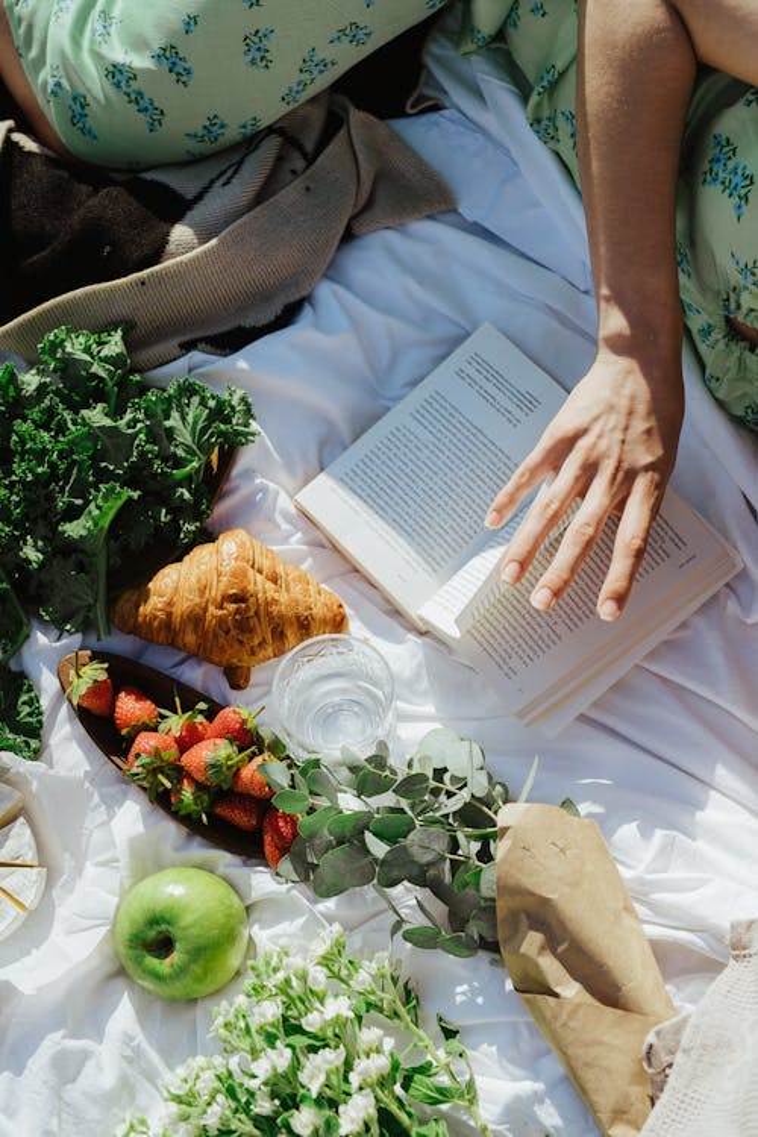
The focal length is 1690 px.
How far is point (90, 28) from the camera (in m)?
1.086
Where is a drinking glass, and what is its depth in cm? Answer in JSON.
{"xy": [334, 696], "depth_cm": 107.1}
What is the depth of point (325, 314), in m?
1.145
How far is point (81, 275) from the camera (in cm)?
112.4
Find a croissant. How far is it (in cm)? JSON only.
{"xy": [229, 605], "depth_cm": 102.3}
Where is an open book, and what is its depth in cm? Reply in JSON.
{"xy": [457, 558], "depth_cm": 108.8}
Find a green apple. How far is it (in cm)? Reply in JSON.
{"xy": [181, 933], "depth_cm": 99.2}
